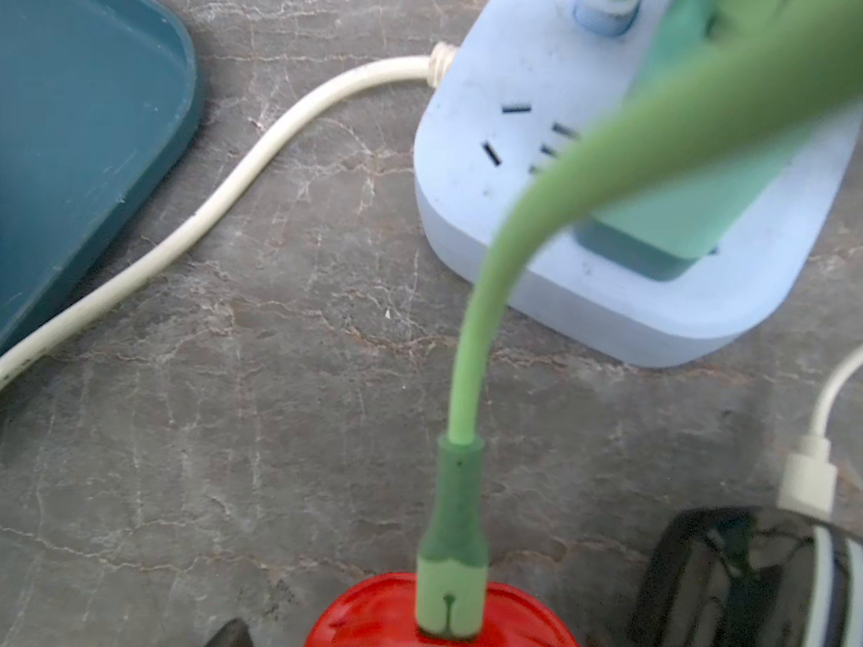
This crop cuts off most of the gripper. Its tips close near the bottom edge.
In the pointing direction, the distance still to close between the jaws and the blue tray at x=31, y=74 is 13.2 cm.
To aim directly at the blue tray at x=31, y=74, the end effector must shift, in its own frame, up.
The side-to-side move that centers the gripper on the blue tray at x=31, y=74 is 13.9 cm left.
